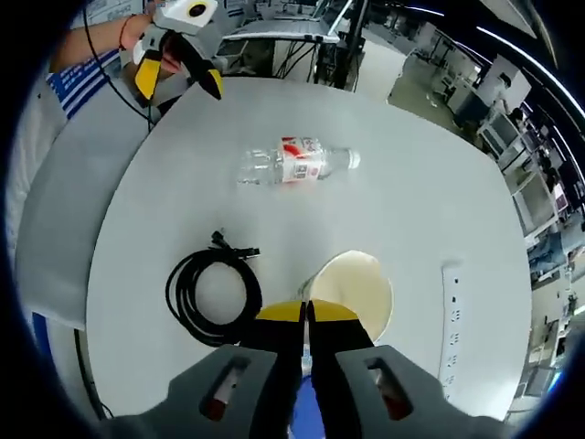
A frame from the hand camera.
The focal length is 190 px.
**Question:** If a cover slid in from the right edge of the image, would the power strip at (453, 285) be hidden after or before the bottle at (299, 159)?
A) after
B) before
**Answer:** B) before

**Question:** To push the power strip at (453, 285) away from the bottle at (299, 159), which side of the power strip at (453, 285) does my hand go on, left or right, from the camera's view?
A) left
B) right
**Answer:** A) left

